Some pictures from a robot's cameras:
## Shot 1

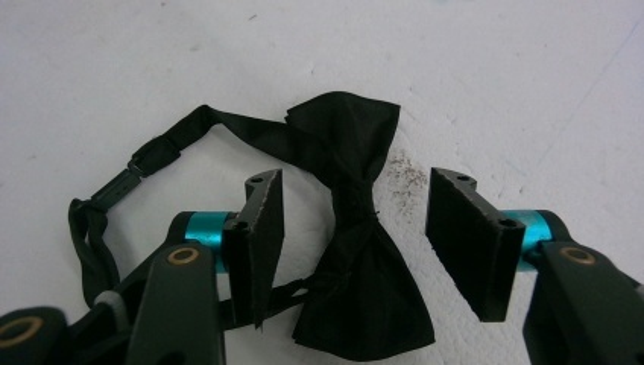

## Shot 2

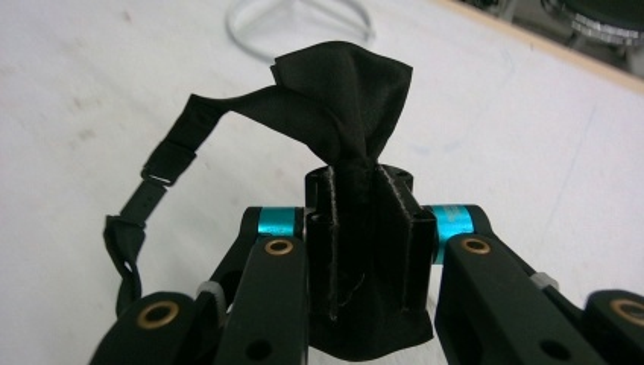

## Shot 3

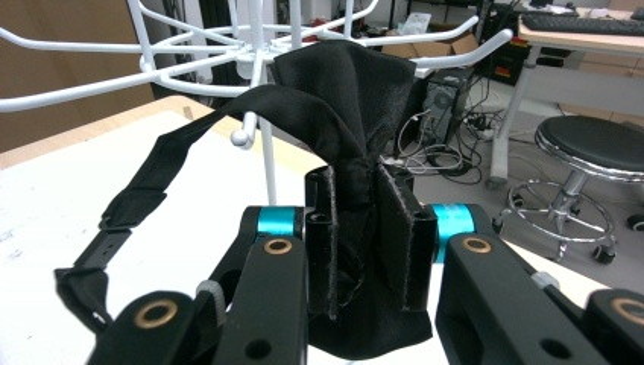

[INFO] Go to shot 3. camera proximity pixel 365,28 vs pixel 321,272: pixel 321,272
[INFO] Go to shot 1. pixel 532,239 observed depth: 7.4 centimeters
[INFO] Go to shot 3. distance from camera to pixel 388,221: 9.3 centimeters
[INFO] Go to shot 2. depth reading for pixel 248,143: 22.0 centimeters
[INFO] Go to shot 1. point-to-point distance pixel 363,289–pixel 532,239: 5.8 centimeters
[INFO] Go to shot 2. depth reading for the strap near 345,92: 11.0 centimeters
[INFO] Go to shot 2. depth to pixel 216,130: 22.4 centimeters
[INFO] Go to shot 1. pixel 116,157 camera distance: 13.6 centimeters
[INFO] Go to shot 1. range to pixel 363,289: 11.5 centimeters
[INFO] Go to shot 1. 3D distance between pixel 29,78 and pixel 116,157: 5.7 centimeters
